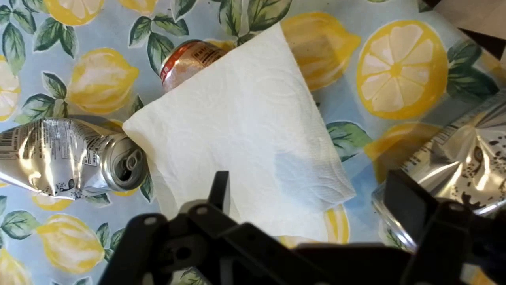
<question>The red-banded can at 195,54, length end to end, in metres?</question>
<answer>0.052 m</answer>
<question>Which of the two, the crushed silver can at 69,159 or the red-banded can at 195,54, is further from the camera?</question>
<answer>The crushed silver can</answer>
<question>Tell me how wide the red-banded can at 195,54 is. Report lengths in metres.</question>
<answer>0.027 m</answer>
